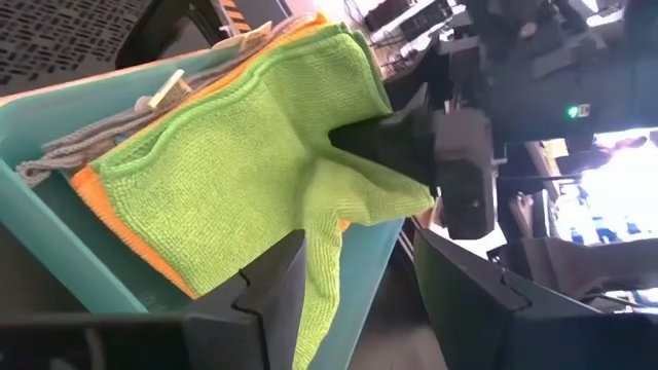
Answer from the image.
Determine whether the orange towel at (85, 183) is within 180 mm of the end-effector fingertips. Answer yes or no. Yes.
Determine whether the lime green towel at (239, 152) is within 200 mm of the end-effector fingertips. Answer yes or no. Yes.
